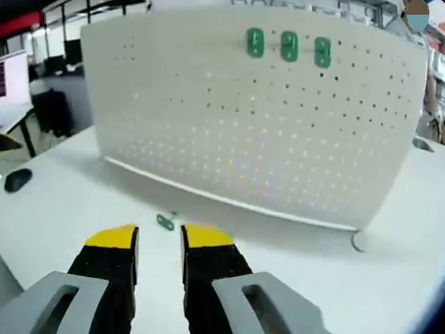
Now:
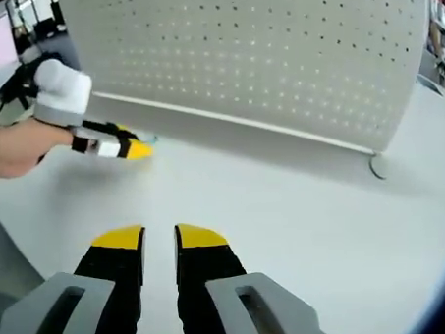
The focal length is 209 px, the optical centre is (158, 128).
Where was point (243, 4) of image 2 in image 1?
[260, 110]
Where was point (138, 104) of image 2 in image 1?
[147, 178]
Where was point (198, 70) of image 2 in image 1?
[210, 160]
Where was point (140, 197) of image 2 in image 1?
[150, 269]
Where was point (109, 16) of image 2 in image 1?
[133, 94]
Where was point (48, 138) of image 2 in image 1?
moved
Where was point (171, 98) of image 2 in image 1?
[180, 178]
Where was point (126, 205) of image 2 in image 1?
hidden
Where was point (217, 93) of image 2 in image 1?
[224, 181]
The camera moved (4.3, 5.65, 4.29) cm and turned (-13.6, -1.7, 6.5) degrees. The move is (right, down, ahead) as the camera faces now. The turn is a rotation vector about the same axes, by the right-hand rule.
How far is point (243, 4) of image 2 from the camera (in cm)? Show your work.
Match in image 1: (260, 110)
Lens distortion: too large to triangulate
Depth by eye ≈ 23.4 cm
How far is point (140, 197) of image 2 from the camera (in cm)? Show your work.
Match in image 1: (150, 269)
Lens distortion: too large to triangulate
Depth by eye ≈ 28.0 cm
